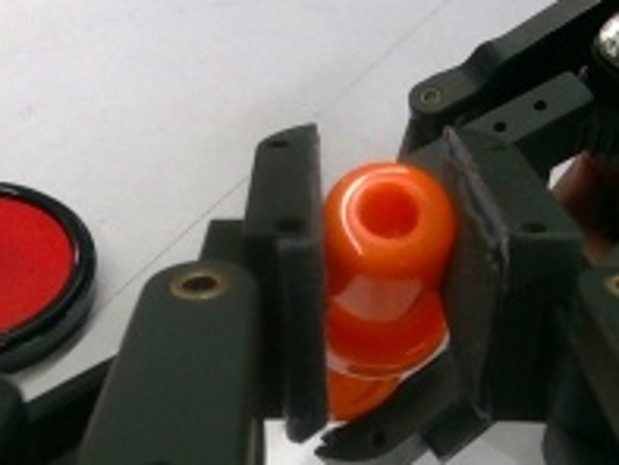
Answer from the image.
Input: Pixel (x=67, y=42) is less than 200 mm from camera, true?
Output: no
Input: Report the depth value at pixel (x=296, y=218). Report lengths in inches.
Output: 3 in
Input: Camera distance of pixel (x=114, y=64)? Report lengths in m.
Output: 0.30 m
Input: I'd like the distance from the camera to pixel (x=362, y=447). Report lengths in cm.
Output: 12 cm
